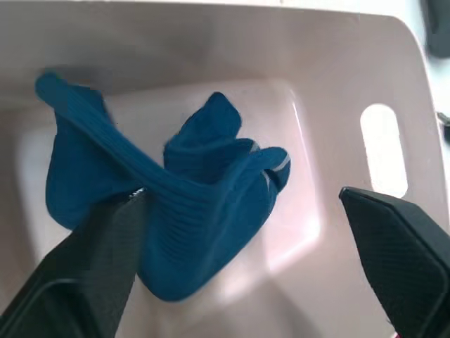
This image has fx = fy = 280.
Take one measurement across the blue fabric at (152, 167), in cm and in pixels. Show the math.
Real size: about 12.1 cm
Edges: (36, 81), (249, 239)
Size in the image = sqrt((249 - 36)^2 + (239 - 81)^2) = 265 px
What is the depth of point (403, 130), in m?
0.177
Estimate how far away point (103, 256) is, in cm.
6.3
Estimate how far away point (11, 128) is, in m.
0.126
